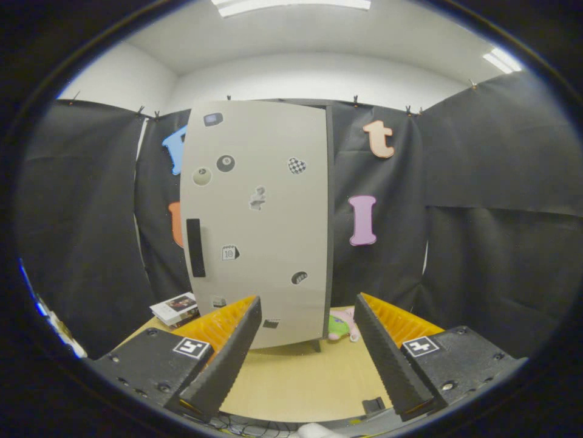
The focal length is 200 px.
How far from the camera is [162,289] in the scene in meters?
0.999

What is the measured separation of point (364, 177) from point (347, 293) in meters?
0.808

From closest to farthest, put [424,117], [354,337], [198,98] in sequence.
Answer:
[354,337] < [424,117] < [198,98]

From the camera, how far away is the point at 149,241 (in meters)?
0.974

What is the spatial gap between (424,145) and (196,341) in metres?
1.380

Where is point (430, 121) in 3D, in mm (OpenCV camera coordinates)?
(841, -694, 818)

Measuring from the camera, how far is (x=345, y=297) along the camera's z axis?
3.600 feet

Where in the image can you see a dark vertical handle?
(195,247)

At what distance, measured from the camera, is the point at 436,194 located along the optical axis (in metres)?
0.900

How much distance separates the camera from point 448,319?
0.677m

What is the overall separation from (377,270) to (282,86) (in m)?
1.527

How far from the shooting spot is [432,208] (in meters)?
0.945

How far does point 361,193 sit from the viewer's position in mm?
1042

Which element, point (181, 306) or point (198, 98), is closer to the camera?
point (181, 306)

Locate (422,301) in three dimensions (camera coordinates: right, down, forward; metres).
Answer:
(0.854, 0.623, 0.961)

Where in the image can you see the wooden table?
(296, 377)

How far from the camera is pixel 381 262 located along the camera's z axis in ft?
3.499

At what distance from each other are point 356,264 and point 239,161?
0.951m

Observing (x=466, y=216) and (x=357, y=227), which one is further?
(x=357, y=227)

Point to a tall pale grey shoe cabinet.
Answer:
(260, 219)
